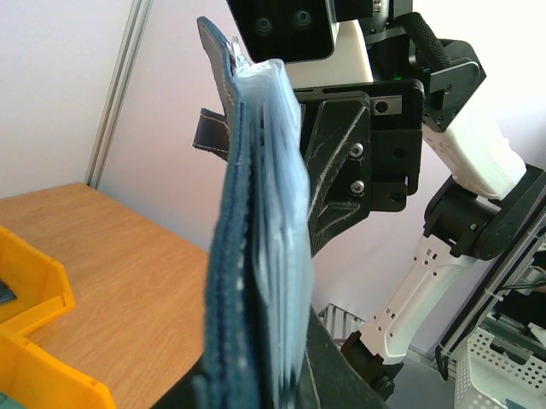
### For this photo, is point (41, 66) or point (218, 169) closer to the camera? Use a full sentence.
Looking at point (41, 66) and point (218, 169), the camera sits closer to point (41, 66).

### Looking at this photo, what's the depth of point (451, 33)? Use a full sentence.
Relative to the camera, point (451, 33) sits at a depth of 65 cm.

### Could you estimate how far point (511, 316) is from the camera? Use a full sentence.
Point (511, 316) is at a depth of 122 cm.

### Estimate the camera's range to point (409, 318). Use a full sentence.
The z-distance from the camera to point (409, 318) is 47 cm.

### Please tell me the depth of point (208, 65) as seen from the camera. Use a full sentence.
Point (208, 65) is at a depth of 79 cm.

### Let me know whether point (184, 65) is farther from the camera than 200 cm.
No

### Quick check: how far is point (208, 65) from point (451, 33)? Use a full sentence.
The distance from point (208, 65) to point (451, 33) is 52 cm.

